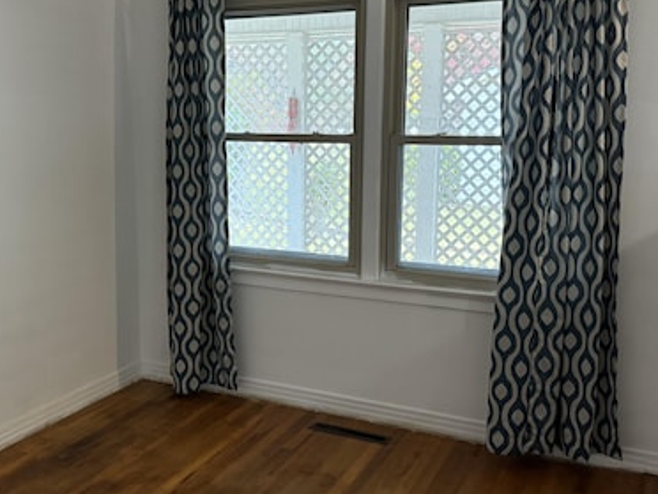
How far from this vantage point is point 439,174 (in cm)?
353

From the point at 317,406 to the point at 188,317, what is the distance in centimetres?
79

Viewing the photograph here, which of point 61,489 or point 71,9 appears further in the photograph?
point 71,9

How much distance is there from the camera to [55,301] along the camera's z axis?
3.65 meters

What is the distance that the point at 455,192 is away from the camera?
3516 mm

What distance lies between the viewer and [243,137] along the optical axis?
3.87 m

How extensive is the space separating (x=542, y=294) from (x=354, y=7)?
1.53 m

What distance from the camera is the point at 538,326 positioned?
3227 mm

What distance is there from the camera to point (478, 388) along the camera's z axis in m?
3.53

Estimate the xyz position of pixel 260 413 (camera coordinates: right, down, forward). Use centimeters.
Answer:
(-34, 83, 383)

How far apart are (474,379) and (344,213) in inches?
38.8

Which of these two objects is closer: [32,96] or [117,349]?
[32,96]

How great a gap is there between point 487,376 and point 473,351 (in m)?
0.12

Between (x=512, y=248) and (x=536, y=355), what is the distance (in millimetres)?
447

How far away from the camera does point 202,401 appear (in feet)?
13.0

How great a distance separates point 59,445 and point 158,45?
6.64 ft

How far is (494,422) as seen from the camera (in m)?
3.37

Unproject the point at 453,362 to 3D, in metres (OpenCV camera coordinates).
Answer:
(0.56, 0.52, 3.57)

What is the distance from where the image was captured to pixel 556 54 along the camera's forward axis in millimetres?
3071

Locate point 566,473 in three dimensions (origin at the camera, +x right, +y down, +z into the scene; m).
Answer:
(0.98, 0.93, 3.28)

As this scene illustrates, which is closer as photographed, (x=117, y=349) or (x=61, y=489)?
(x=61, y=489)
